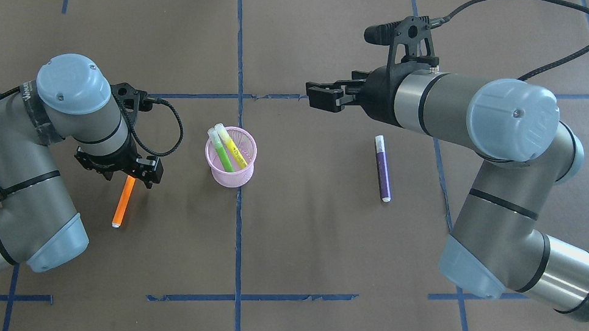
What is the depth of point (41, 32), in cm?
94.6
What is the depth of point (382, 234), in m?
0.798
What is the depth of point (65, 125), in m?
0.532
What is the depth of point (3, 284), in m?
0.760
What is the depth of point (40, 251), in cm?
51.2
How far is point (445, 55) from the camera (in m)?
0.939
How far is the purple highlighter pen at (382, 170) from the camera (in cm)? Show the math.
Actual span: about 13.5 cm
Opposite edges: (379, 136), (386, 203)
Span in the image = sqrt((386 - 379)^2 + (203 - 136)^2) = 67 px
Focal length: about 430 px
Depth = focal length * actual span / span in the image = 430 * 13.5 / 67 = 86.6 cm
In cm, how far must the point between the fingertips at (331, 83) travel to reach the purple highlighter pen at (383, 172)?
25.1
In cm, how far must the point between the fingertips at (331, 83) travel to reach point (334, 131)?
20.7
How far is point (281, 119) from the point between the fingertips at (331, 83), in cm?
22.0
